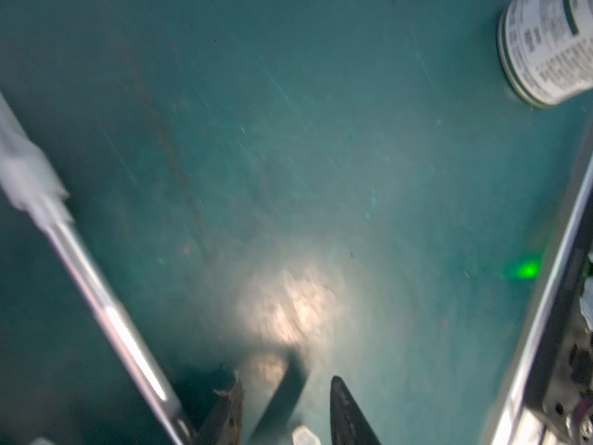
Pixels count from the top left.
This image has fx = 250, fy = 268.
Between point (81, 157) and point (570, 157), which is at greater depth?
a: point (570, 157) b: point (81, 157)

a

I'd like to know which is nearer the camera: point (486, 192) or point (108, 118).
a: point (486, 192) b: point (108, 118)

b

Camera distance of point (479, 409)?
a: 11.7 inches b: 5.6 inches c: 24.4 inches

b

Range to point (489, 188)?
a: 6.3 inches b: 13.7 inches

a

